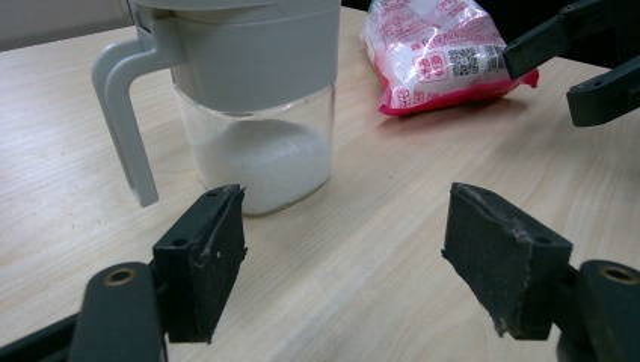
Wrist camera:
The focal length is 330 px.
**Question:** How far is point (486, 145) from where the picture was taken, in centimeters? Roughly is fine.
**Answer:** 24 centimeters.

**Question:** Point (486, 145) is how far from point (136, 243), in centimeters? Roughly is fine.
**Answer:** 24 centimeters.

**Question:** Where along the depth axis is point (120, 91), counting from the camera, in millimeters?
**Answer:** 123 millimeters.

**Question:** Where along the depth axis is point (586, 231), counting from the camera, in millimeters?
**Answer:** 178 millimeters.

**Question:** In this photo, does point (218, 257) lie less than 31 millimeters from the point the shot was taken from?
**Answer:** No.

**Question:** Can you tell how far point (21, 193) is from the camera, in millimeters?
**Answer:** 193 millimeters.

